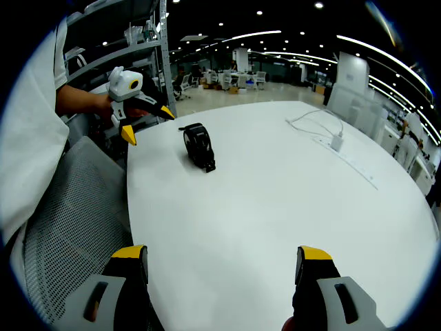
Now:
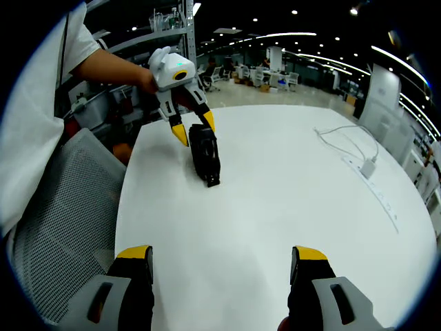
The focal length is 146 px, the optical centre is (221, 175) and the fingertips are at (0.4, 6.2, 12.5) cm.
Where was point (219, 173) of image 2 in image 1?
[214, 160]
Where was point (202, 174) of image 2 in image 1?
[199, 163]
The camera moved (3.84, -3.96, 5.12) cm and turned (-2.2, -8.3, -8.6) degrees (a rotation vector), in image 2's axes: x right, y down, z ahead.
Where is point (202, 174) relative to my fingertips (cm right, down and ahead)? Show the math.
In image 1: (199, 163)
Lens distortion: small
Corrected for the turn = (199, 163) rotated by (2.2, 8.3, 8.6) degrees = (223, 156)
Shift in x = 223 − 202 = 21 px
Pixels from centre = 223 − 221 = 2 px
Depth = (focal length × move right − pixels from centre × move ahead) ÷ shift = (146 × 3.84 − 2 × 5.12) ÷ 21 = (560.64 − 10.24) ÷ 21 = 550.4 ÷ 21 = 26.2 cm
Right of the camera = (x − centre x) × depth ÷ focal length = (202 − 221) × 26.2 ÷ 146 = -3.4 cm
Down from the camera = (y − centre y) × depth ÷ focal length = (174 − 175) × 26.2 ÷ 146 = -0.2 cm
Offset = (right, down, depth) − fingertips = (-3.4, -0.2, 26.2) − (0.4, 6.2, 12.5) = (-3.8, -6.4, 13.7) cm
Would closing now pinch that exact spot? no
